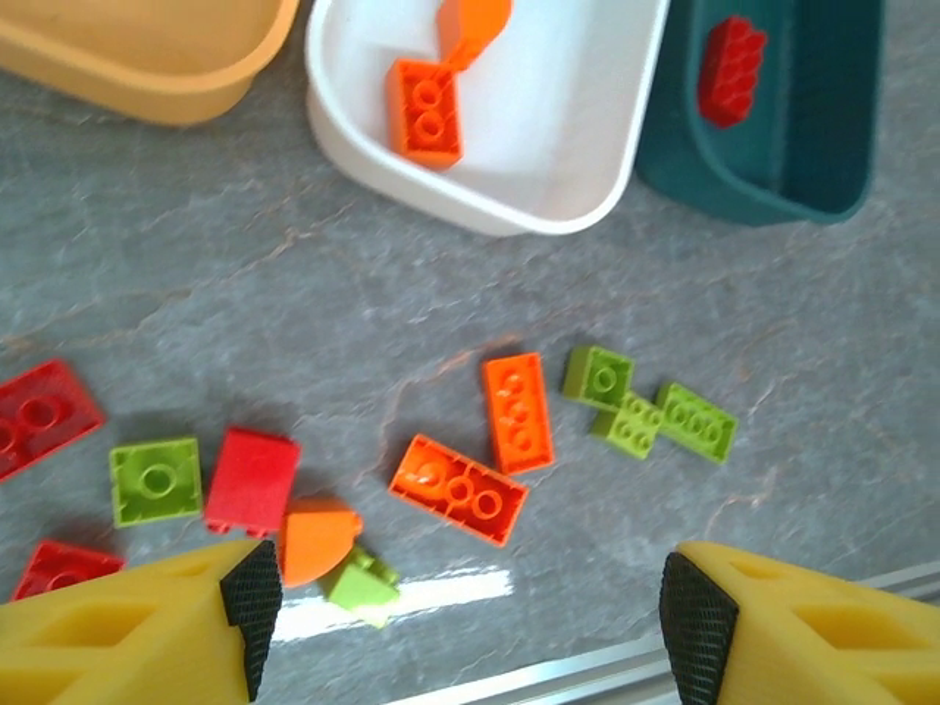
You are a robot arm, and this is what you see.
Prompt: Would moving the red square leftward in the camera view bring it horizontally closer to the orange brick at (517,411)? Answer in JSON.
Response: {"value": "no"}

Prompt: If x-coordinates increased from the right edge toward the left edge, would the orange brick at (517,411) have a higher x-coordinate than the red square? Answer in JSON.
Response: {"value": "no"}

